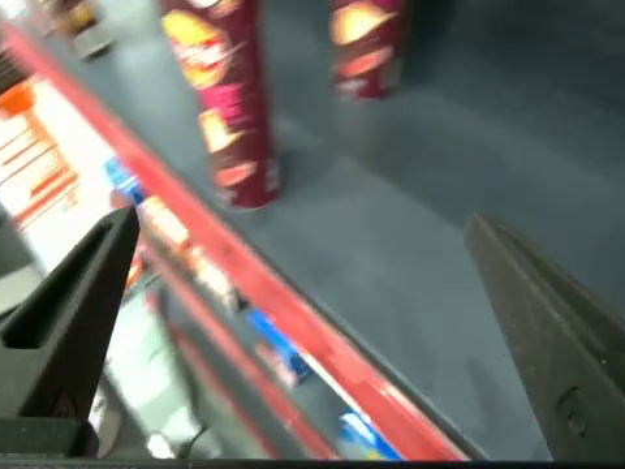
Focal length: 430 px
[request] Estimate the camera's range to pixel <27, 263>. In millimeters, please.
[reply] 498 mm
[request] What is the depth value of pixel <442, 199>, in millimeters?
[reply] 381 mm
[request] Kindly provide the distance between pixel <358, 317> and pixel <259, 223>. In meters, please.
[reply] 0.121 m
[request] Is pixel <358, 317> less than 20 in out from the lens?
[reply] yes
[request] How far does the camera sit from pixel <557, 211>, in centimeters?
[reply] 37.0 cm
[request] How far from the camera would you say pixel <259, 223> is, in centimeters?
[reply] 37.7 cm
